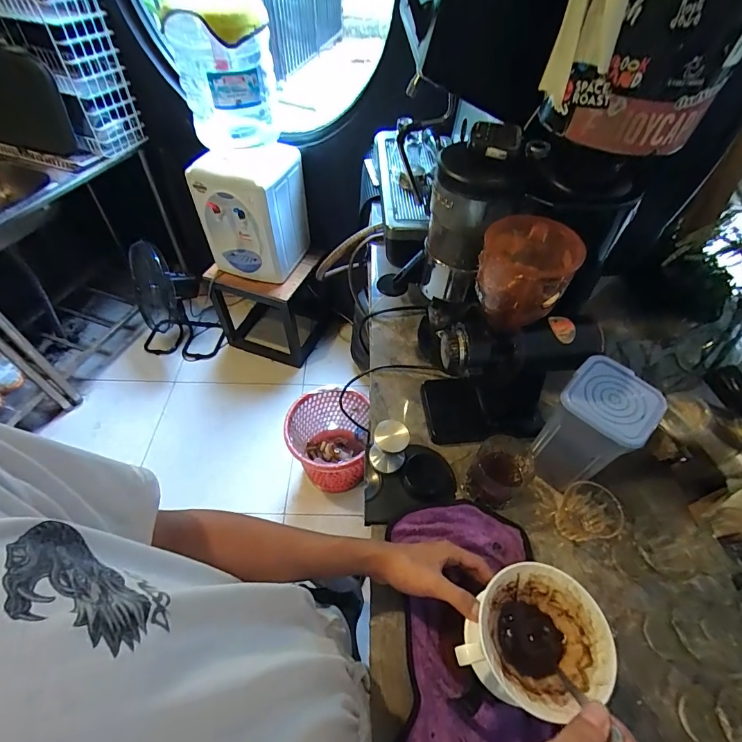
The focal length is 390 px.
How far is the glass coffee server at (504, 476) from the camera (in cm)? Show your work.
Edges: (499, 435), (499, 508)
True span ≈ 10.8 cm
Span in the image = 508 − 435 = 73 px
Distance from the camera = focal length × true span ÷ span in the image = 390 × 10.8 ÷ 73 = 57.7 cm
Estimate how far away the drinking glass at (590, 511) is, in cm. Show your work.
Edges: (554, 515), (625, 515)
True span ≈ 10.1 cm
Span in the image = 625 − 554 = 71 px
Distance from the camera = focal length × true span ÷ span in the image = 390 × 10.1 ÷ 71 = 55.5 cm
